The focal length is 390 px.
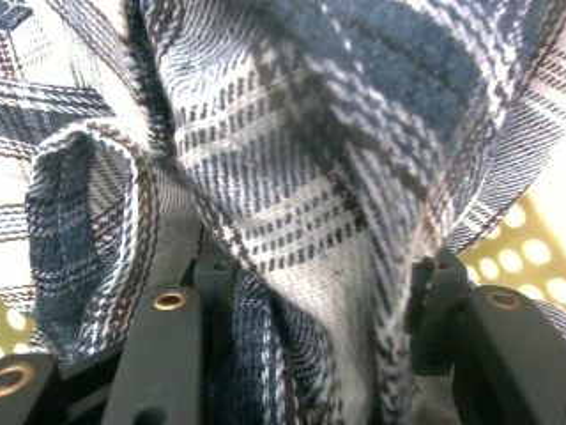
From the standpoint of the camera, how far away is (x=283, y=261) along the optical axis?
0.213 ft

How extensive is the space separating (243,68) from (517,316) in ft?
0.200

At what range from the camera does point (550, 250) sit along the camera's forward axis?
0.136 m

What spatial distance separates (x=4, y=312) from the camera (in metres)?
0.143

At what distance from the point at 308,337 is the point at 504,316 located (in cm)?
3.4

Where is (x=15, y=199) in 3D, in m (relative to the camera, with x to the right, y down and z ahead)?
(-0.060, -0.003, 0.084)

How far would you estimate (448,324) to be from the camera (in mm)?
75

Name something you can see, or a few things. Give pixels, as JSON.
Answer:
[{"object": "cloth", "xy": [292, 133]}]

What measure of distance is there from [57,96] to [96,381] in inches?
2.26

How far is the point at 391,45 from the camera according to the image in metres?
0.052

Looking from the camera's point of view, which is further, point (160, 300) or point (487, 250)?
point (487, 250)

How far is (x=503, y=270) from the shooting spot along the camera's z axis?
0.158m

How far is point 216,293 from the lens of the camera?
7.4cm

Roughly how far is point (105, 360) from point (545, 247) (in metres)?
0.144

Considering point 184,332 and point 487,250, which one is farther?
point 487,250

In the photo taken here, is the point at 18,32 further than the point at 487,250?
No

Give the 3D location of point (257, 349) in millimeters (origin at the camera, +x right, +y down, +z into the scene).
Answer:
(-4, 24, 67)

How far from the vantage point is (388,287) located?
63 mm
